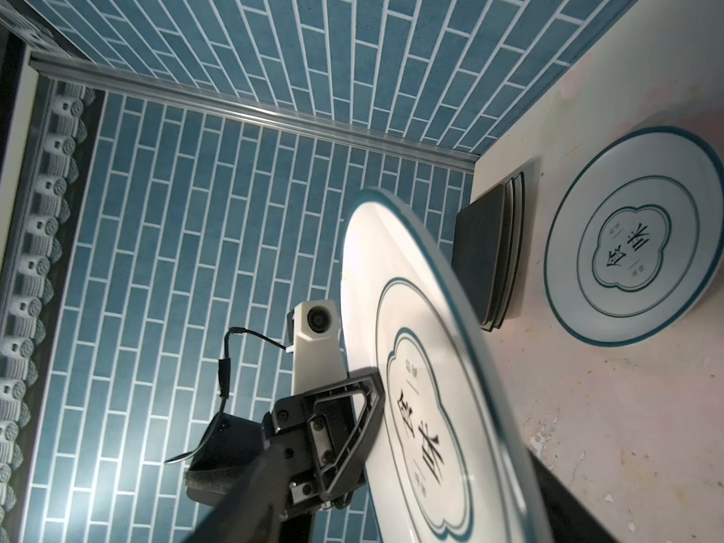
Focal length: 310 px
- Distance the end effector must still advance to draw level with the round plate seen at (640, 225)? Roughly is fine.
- Around 8 inches.
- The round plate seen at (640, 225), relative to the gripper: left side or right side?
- Right.
